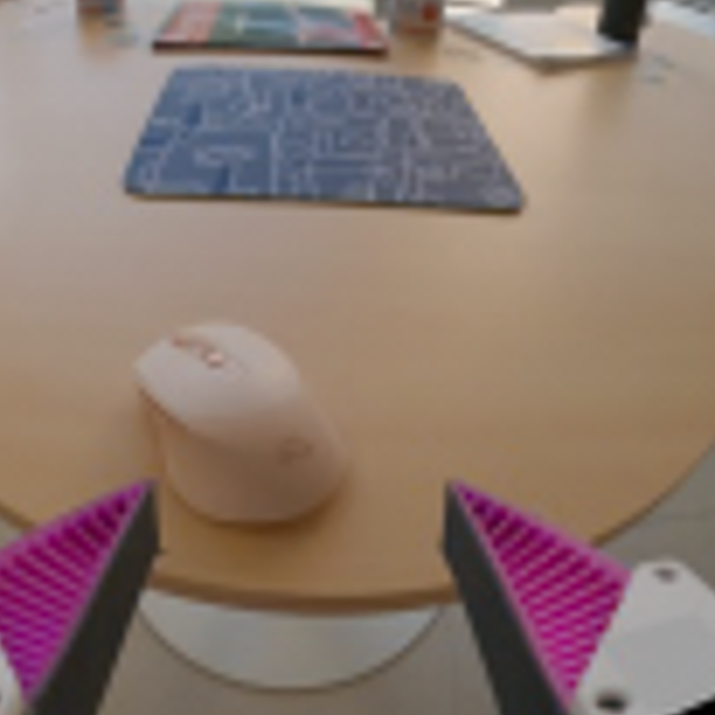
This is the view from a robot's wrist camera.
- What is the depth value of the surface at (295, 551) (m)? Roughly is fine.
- 0.24 m.
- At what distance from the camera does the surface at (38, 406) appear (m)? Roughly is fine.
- 0.27 m.
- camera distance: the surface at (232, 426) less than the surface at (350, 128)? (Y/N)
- Y.
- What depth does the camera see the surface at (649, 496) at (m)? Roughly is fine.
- 0.28 m.
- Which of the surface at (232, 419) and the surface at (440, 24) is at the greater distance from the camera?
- The surface at (440, 24).
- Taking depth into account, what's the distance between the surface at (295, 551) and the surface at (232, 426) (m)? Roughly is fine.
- 0.06 m.
